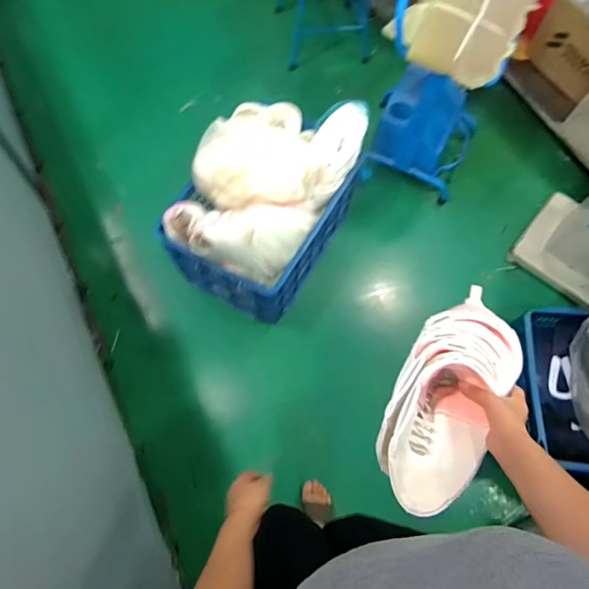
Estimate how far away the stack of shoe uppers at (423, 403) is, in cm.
65.2
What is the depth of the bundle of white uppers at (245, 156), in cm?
124.4
